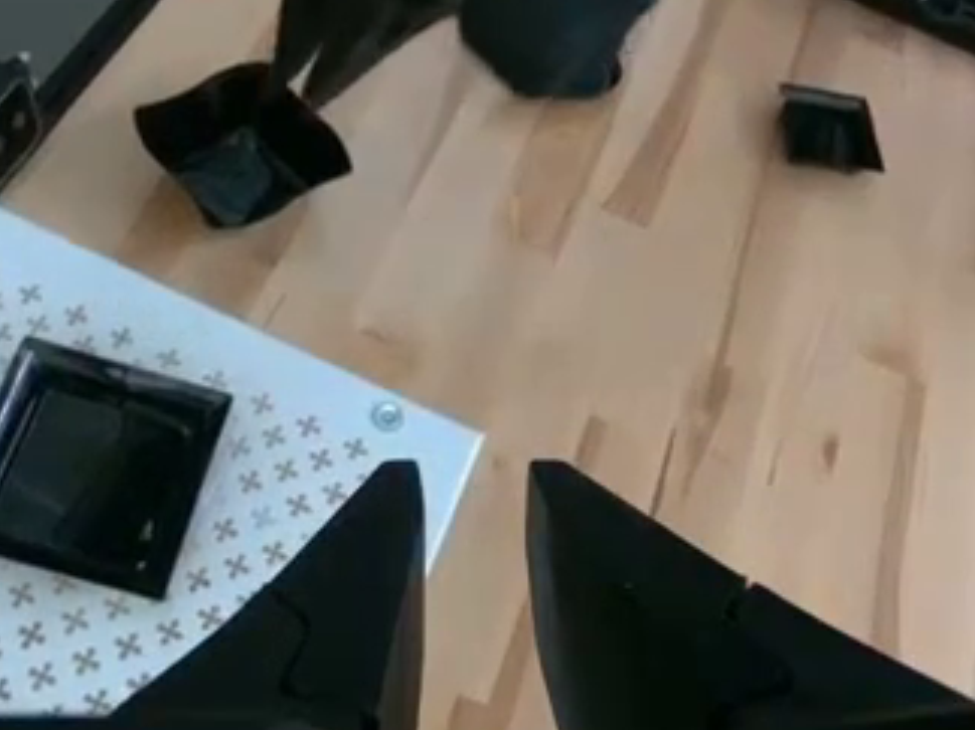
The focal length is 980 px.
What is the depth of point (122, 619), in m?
0.265
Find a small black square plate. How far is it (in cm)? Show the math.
Location: (76, 493)
Endpoints: (52, 570), (112, 364)
Size in the image = √((112 - 52)² + (570 - 364)²) = 215 px
Physical size ≈ 6.0 cm
Distance = focal length · physical size / size in the image = 980 · 6.0 / 215 = 27.3 cm
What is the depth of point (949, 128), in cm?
66.1
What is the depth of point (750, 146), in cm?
61.5
